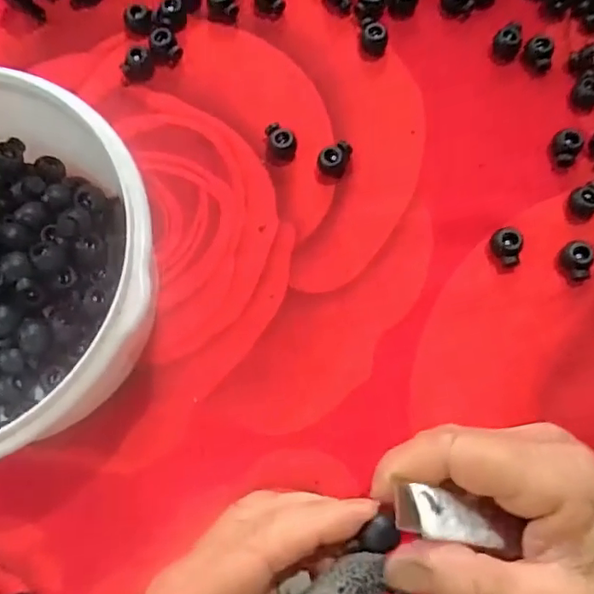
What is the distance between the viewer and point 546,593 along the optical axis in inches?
6.86

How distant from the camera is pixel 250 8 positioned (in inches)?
12.77

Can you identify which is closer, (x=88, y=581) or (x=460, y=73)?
(x=88, y=581)

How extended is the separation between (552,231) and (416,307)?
3.25 inches

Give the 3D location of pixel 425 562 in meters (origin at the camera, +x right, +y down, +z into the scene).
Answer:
(0.041, 0.086, 0.179)

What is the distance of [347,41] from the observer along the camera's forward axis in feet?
1.040

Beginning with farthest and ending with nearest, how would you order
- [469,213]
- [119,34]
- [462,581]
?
[119,34], [469,213], [462,581]

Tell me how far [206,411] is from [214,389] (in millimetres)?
11

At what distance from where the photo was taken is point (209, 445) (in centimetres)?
26.9

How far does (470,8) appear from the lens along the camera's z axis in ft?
1.034

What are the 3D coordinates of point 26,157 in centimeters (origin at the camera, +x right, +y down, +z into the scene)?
(-13.5, -7.0, 27.7)

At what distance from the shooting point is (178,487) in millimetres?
263

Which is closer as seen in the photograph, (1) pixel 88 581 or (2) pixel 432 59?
(1) pixel 88 581

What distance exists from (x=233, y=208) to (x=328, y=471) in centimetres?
14.3

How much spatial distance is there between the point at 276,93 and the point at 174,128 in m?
0.061

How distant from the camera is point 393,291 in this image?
28.1cm

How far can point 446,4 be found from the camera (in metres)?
0.318

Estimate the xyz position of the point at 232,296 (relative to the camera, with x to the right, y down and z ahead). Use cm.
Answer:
(-3.3, 0.0, 28.5)

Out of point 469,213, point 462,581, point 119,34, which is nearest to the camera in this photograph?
point 462,581

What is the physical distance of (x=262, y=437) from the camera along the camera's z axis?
272mm

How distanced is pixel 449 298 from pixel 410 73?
0.427 ft

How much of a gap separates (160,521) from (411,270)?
0.171 metres

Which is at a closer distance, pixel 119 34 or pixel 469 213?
pixel 469 213
